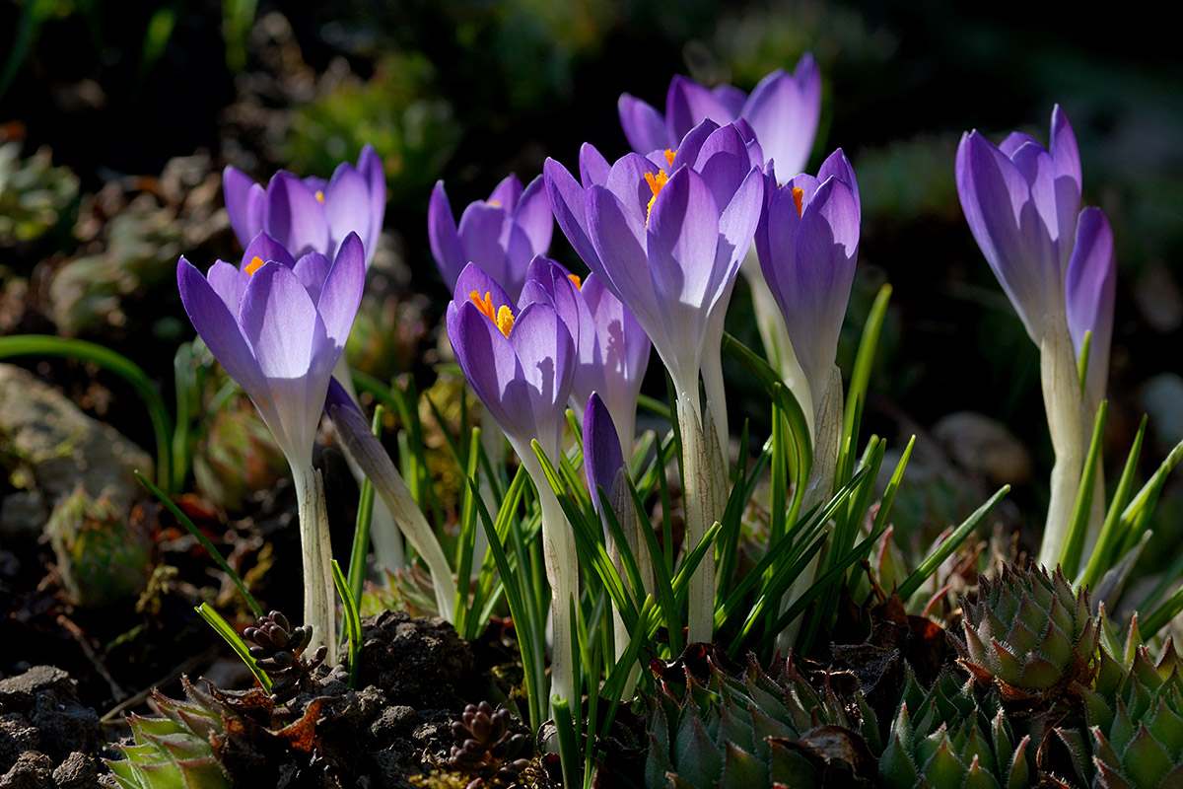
The crocus petal at pixel (1001,226) has a depth from the camera of 0.258 m.
Looking through the camera, the white flower stem at pixel (816,492) is about 0.248 m away.
The estimated length of the white flower stem at pixel (816,492) is 0.049 m.
